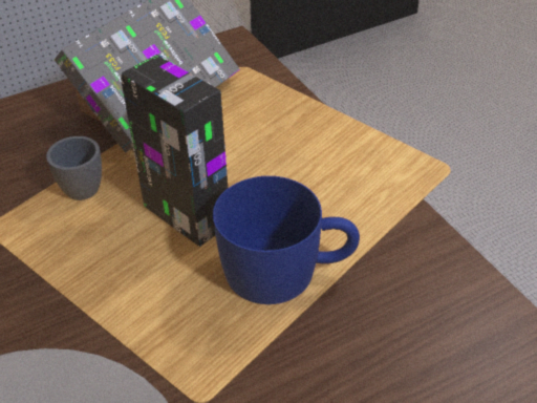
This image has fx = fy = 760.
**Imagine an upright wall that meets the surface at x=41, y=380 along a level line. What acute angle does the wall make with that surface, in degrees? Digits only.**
69

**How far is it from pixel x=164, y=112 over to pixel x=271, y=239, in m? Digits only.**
0.149

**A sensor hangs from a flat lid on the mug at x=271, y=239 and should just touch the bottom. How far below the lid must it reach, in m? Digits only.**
0.065

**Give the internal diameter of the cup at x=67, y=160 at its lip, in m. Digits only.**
0.040

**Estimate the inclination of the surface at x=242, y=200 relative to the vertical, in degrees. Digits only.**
2

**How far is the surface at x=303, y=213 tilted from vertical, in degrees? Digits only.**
3

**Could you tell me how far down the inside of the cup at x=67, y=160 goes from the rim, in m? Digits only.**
0.041

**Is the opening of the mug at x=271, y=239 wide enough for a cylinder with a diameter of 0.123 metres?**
no

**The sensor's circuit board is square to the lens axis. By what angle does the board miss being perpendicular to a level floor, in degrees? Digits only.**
43

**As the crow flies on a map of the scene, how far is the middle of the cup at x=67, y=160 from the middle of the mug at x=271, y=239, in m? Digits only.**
0.199

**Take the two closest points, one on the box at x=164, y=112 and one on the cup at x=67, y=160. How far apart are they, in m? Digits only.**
0.042

